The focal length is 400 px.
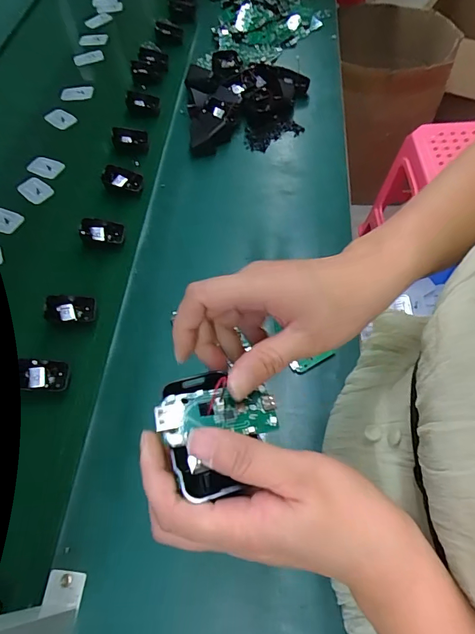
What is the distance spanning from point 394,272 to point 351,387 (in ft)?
0.524

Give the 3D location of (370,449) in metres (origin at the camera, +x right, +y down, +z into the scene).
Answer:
(0.094, 0.094, 0.287)

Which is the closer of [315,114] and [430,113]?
[315,114]

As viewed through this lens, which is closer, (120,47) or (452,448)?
(452,448)

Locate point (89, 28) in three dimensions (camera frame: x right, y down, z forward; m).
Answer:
(-0.404, -0.786, 1.102)

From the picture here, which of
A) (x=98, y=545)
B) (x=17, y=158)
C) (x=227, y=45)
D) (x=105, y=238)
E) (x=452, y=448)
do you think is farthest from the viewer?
(x=227, y=45)

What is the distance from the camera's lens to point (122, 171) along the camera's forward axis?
2.423 feet

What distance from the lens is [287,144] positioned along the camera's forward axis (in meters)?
0.787

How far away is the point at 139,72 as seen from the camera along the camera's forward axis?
90.7cm

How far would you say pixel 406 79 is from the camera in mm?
1216

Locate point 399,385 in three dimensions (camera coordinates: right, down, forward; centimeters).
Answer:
(11.9, 5.1, 29.8)

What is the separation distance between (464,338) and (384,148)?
58.68 inches

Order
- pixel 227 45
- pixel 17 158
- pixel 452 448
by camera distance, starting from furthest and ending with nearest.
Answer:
pixel 227 45 > pixel 17 158 > pixel 452 448

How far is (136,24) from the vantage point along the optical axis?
1083 millimetres

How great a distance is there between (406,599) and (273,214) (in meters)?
0.599

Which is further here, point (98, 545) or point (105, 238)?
point (105, 238)

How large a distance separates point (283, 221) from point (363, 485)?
554mm

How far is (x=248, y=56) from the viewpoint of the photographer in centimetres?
93.5

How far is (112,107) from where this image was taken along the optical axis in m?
0.871

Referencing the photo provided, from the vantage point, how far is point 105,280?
2.205ft

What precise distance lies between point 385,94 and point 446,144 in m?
0.240

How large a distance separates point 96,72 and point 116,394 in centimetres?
83.3

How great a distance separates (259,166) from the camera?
0.756 m
